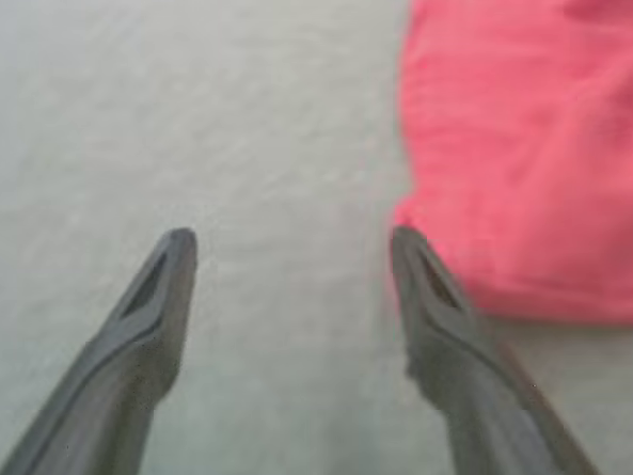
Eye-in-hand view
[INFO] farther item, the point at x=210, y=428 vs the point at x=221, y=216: the point at x=221, y=216
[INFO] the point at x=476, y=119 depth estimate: 18.0 centimeters
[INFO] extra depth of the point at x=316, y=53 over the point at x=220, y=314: 8.8 centimeters
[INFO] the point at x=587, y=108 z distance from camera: 17.4 centimeters
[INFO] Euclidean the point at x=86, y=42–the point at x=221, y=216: 13.5 centimeters
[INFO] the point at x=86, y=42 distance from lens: 23.2 centimeters
